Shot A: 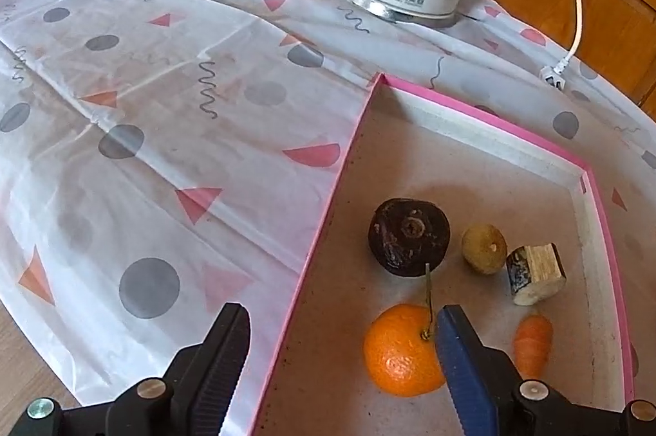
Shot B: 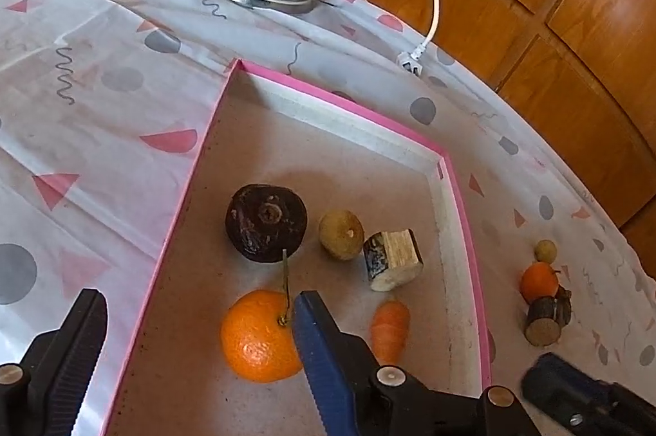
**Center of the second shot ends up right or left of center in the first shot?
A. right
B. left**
A. right

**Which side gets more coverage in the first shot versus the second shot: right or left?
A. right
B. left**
B. left

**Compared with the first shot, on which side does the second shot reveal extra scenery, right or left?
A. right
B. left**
A. right

